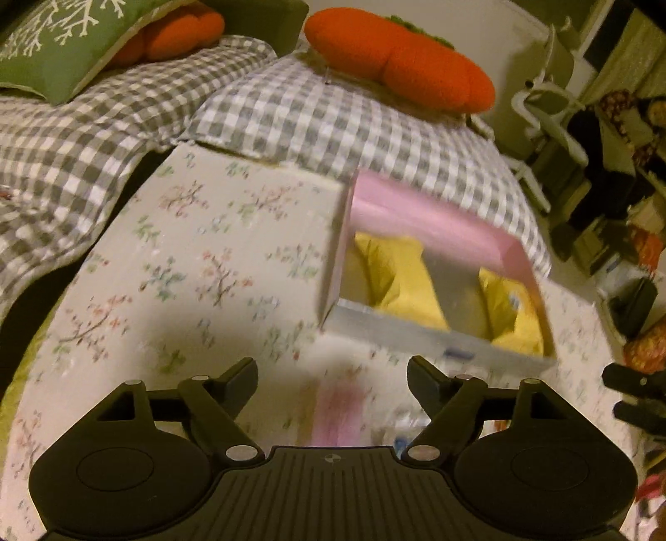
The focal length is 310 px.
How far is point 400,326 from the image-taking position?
9.05 inches

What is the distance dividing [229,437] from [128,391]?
0.042 metres

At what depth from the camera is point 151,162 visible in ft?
0.908

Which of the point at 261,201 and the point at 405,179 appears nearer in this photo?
the point at 261,201

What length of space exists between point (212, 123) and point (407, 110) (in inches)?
12.10

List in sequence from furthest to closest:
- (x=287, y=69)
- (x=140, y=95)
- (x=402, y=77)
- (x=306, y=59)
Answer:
(x=306, y=59)
(x=287, y=69)
(x=402, y=77)
(x=140, y=95)

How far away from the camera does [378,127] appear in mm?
364

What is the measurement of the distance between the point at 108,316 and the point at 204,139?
233 millimetres

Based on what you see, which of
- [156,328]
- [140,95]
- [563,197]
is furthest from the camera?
[563,197]

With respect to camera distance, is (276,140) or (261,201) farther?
(276,140)

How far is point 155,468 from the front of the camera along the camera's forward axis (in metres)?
0.049

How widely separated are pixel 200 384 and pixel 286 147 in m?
0.326

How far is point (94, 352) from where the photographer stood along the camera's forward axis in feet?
0.562

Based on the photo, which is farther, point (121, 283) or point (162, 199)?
point (162, 199)

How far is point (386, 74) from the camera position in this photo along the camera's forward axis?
0.372 metres

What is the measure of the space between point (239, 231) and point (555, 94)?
1882 millimetres

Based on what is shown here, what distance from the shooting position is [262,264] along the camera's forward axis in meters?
0.268

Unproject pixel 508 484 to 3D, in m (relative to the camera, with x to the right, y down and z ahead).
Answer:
(0.034, 0.038, 0.044)

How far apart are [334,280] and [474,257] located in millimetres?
231

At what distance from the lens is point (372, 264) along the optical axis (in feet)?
0.934

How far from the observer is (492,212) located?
389 millimetres

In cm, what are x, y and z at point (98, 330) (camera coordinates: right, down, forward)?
(-17.6, 3.2, 18.1)

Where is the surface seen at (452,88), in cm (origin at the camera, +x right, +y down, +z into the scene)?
(17.7, -29.4, 36.8)
